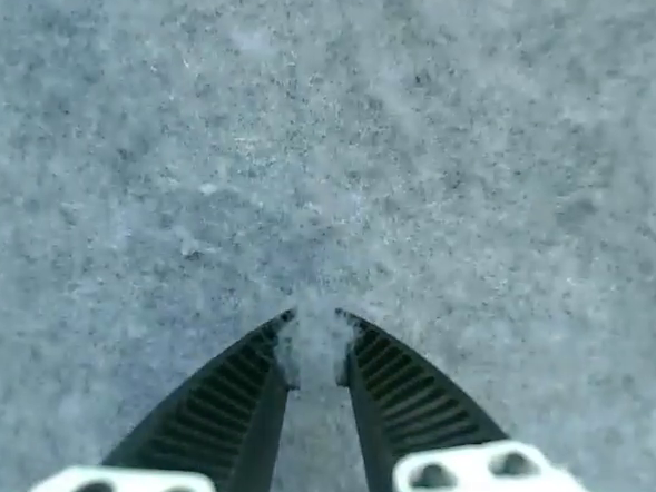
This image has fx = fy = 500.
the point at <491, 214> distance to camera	5 in.
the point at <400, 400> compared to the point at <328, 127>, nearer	The point at <400, 400>.
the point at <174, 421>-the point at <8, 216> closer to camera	The point at <174, 421>.
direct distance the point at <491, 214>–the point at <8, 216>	5 in.
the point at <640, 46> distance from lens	5 in.
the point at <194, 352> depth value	5 in.
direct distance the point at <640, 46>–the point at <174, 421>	6 in.
